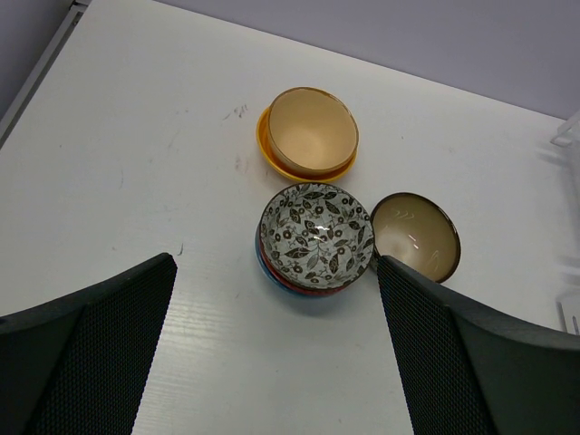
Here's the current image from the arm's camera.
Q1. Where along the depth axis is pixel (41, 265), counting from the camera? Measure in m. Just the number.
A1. 0.352

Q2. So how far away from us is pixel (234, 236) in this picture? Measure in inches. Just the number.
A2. 16.1

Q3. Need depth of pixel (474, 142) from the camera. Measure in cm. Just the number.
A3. 56.0

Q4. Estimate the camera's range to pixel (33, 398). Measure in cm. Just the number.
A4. 6.9

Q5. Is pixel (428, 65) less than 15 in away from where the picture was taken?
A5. No.

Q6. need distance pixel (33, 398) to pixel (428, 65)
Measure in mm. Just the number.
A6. 645

